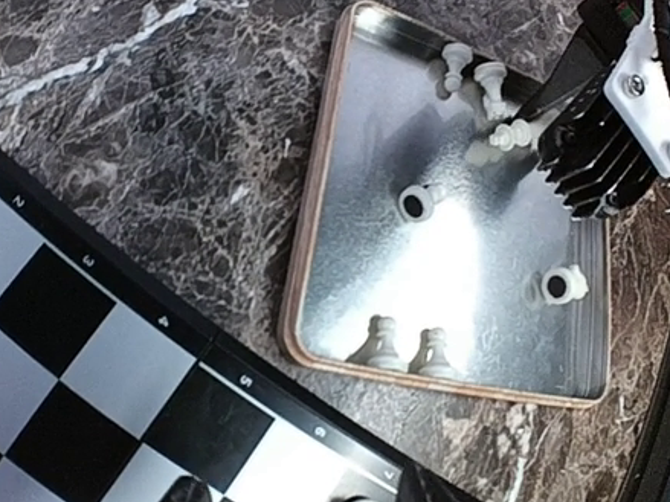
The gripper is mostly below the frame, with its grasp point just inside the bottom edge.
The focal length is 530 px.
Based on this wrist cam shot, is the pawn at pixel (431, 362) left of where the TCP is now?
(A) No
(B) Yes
A
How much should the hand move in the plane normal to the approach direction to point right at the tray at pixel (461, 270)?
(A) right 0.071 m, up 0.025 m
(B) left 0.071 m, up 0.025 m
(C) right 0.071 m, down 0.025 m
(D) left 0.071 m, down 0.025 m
C
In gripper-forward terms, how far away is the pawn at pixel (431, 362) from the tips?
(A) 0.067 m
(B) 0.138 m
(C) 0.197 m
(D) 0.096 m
D
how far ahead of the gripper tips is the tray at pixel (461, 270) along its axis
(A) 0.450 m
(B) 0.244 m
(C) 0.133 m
C
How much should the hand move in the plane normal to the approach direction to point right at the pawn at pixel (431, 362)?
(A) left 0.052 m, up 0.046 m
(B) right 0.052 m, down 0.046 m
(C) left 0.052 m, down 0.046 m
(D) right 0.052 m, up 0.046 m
B
